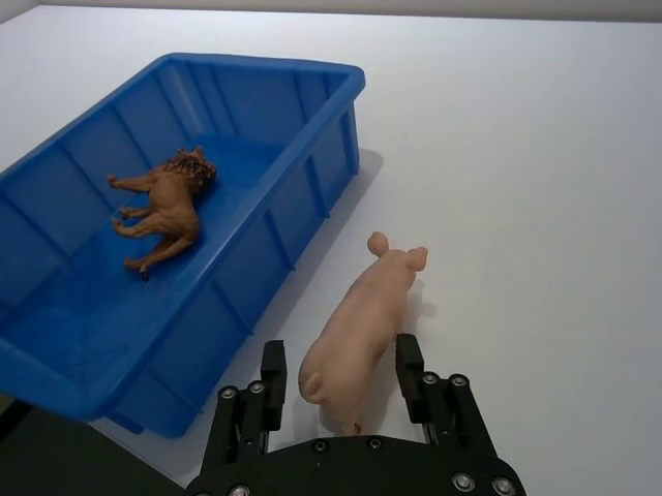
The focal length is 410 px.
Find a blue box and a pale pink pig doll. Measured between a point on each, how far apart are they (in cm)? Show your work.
Blue box: at (99, 343), depth ~ 24.0 cm
Pale pink pig doll: at (336, 371), depth ~ 15.4 cm
Gap in the image plane ~ 14.0 cm
Depth gap = 24.0 - 15.4 = 8.6 cm
Total distance = sqrt(gap in the image plane**2 + depth gap**2) = sqrt(14.0**2 + 8.6**2) = 16.4 cm
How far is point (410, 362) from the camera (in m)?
0.152
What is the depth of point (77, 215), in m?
0.285
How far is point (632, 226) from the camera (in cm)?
23.7
